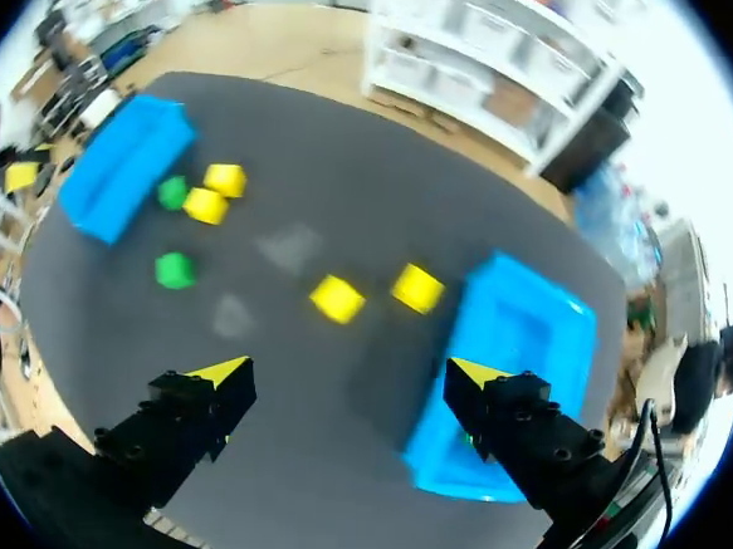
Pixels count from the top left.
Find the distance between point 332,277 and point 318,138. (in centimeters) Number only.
20.7
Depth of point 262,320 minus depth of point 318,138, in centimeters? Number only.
-7.3
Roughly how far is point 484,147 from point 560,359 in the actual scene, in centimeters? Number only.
140.2
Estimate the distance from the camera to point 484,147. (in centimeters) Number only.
130.1
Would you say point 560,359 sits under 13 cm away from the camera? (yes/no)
no
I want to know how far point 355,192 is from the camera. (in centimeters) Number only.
31.2
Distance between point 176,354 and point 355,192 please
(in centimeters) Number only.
28.7
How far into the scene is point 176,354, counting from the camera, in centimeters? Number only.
23.5
